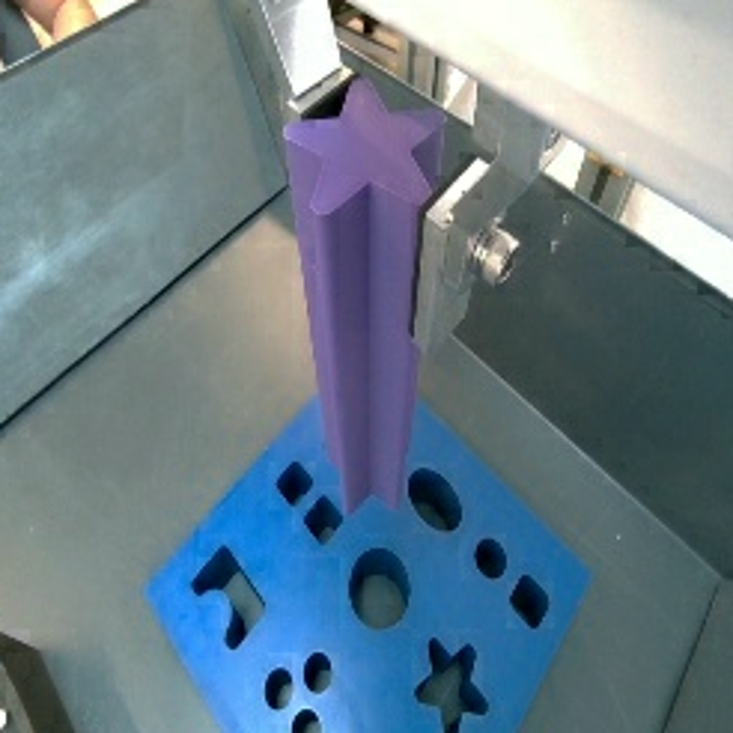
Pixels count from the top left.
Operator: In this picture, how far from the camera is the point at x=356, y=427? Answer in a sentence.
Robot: The point at x=356, y=427 sits about 175mm away.
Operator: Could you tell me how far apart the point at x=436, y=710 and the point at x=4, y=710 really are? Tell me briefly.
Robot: Somewhere around 291mm.
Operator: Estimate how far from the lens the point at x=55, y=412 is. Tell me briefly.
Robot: About 443mm.
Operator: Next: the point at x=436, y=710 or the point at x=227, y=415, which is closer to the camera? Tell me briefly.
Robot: The point at x=436, y=710, I think.
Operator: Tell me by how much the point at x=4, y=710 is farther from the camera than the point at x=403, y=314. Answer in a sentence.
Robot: Depth difference is 177mm.
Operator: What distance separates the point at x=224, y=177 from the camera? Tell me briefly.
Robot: Depth: 543mm.
